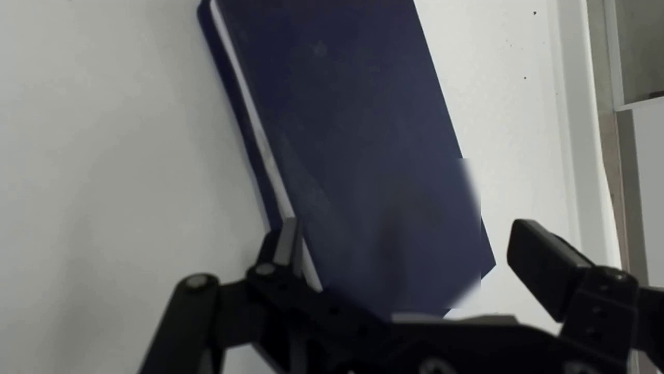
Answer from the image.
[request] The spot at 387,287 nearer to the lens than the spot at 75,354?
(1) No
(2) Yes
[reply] 1
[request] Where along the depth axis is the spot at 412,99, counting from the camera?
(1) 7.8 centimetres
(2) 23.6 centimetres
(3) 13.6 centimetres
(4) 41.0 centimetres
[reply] 2
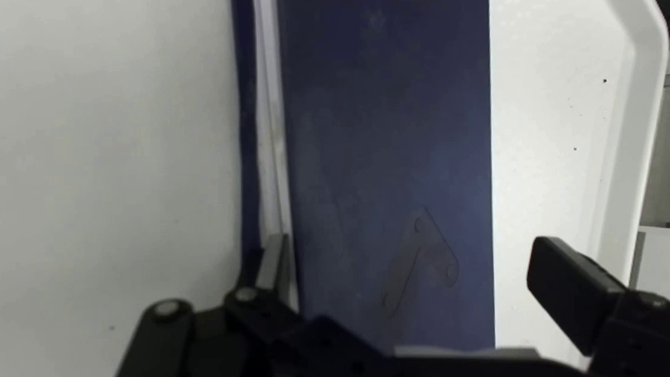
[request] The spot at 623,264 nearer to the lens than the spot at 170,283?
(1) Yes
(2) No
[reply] 2
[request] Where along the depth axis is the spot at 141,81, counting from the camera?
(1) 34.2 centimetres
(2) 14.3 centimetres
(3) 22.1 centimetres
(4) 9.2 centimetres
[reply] 2
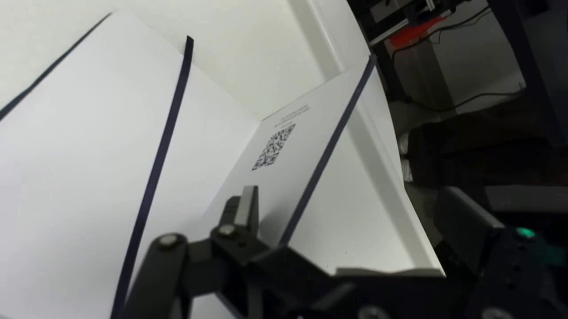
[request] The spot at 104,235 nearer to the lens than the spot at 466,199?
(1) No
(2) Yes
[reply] 1
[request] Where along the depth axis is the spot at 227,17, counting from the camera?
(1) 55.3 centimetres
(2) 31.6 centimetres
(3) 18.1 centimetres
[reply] 2
